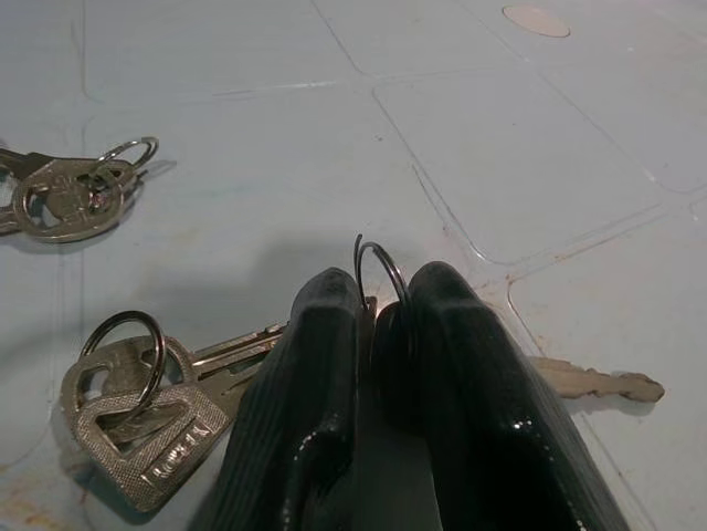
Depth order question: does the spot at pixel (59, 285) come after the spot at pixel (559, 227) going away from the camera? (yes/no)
no
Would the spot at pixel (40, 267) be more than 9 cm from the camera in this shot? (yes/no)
yes
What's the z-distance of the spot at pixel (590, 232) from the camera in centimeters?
16.7 cm
